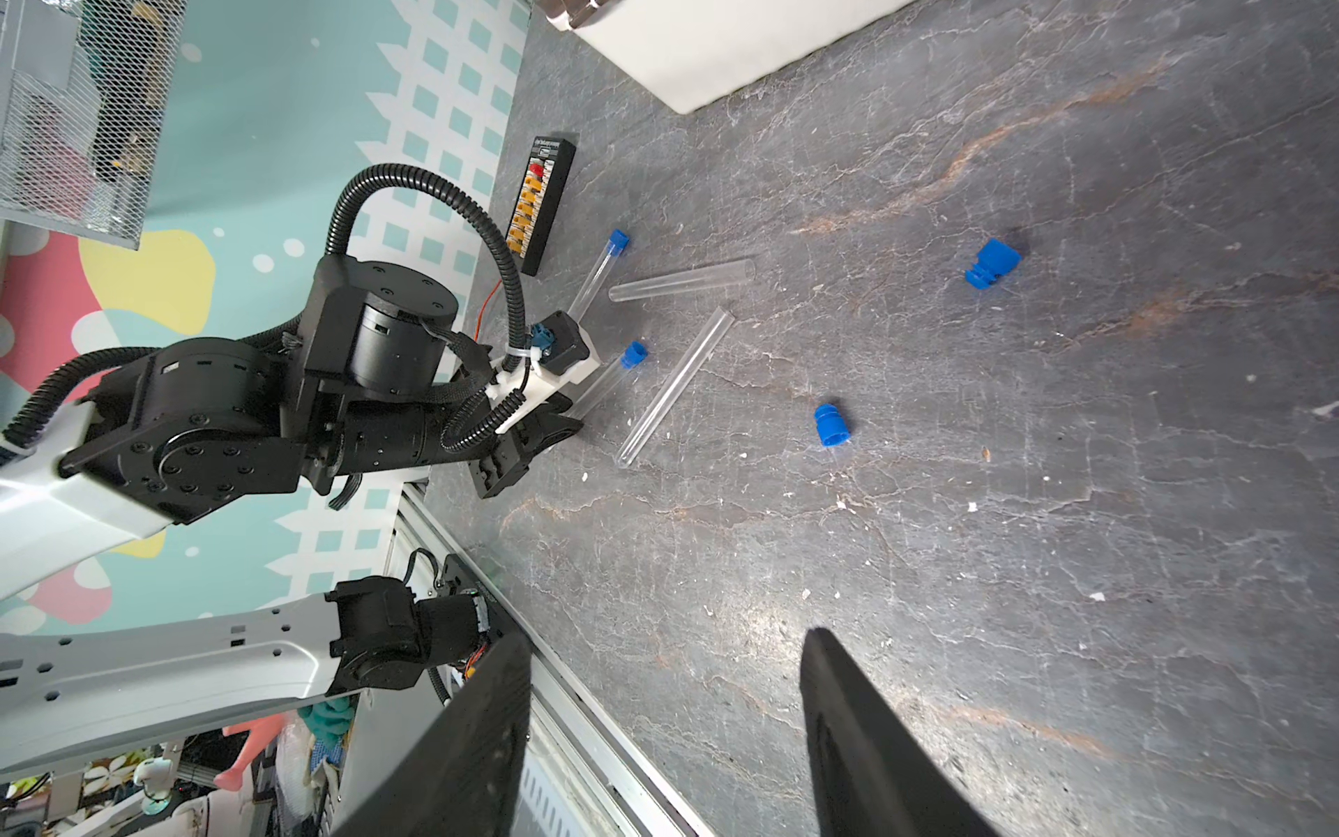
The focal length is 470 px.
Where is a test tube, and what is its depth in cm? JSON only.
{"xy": [722, 318], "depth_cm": 35.0}
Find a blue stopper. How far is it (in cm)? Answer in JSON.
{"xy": [997, 259], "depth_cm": 22.7}
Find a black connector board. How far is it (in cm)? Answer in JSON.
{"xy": [551, 152], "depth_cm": 52.4}
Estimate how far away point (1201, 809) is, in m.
0.171
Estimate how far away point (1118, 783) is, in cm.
18.5
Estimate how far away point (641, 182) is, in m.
0.438
